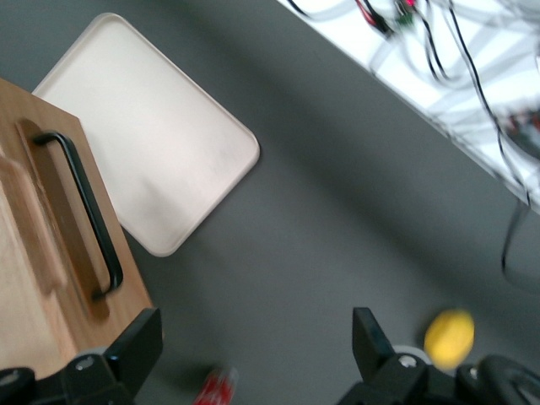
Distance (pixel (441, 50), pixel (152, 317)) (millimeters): 612
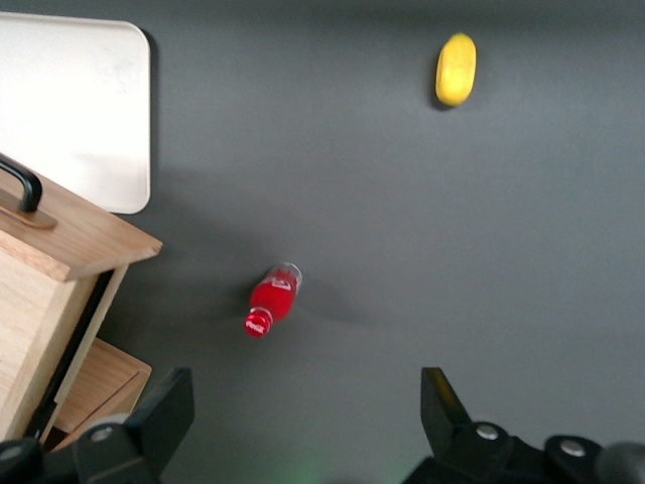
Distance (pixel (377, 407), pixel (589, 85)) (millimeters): 579
